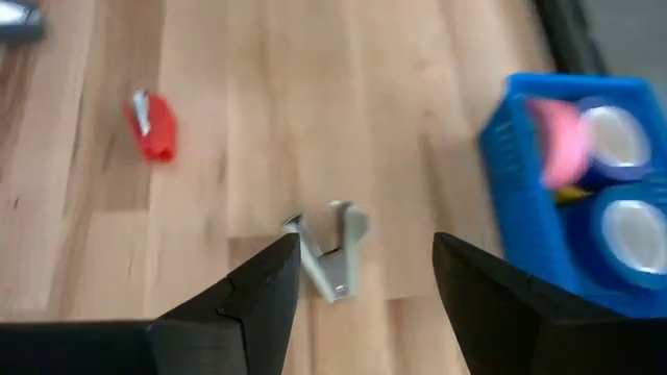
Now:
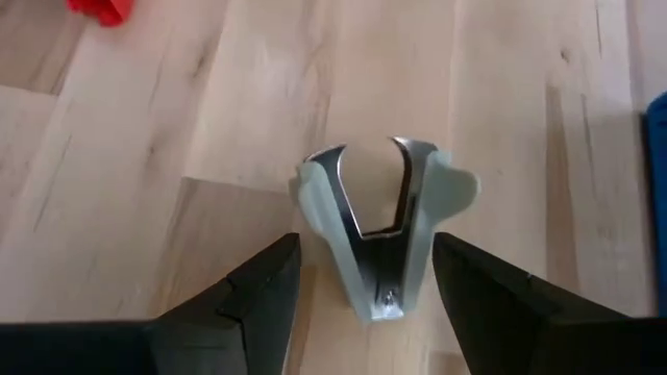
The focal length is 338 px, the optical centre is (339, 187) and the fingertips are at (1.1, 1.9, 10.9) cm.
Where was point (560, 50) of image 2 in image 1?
[422, 112]
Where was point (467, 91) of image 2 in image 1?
[372, 151]
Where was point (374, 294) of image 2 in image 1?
[332, 285]
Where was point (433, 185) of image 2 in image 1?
[354, 220]
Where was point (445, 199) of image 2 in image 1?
[357, 229]
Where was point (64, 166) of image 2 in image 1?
[163, 250]
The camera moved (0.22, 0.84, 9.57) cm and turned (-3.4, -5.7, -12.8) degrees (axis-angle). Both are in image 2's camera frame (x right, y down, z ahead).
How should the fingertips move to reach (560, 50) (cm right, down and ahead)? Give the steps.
Match in image 1: (422, 112)
Lens distortion: small
Without the rotation = (422, 112) rotated by (3.4, 5.7, 12.8) degrees = (478, 113)
Shift in x = 478 - 560 = -82 px
Pixels from centre = 478 - 339 = 139 px
Depth = (focal length * move right - pixels from centre * move ahead) / shift = (338 * 0.22 - 139 * 9.57) / (-82) = (74.36 - 1330.23) / (-82) = -1255.87 / (-82) = 15.3 cm
Right of the camera = (x - centre x) * depth / focal length = (560 - 339) * 15.3 / 338 = 10.0 cm
Down from the camera = (y - centre y) * depth / focal length = (50 - 187) * 15.3 / 338 = -6.2 cm
From the fingertips = (right, down, depth) - fingertips = (10.0, -6.2, 15.3) - (1.1, 1.9, 10.9) = (8.9, -8.1, 4.4) cm
Between the fingers? no
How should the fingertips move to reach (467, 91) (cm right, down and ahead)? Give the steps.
Match in image 1: (372, 151)
Lens distortion: small
Without the rotation = (372, 151) rotated by (3.4, 5.7, 12.8) degrees = (416, 142)
Shift in x = 416 - 467 = -51 px
Pixels from centre = 416 - 339 = 77 px
Depth = (focal length * move right - pixels from centre * move ahead) / shift = (338 * 0.22 - 77 * 9.57) / (-51) = (74.36 - 736.89) / (-51) = -662.53 / (-51) = 13.0 cm
Right of the camera = (x - centre x) * depth / focal length = (467 - 339) * 13.0 / 338 = 4.9 cm
Down from the camera = (y - centre y) * depth / focal length = (91 - 187) * 13.0 / 338 = -3.7 cm
From the fingertips = (right, down, depth) - fingertips = (4.9, -3.7, 13.0) - (1.1, 1.9, 10.9) = (3.8, -5.6, 2.1) cm
Between the fingers? no
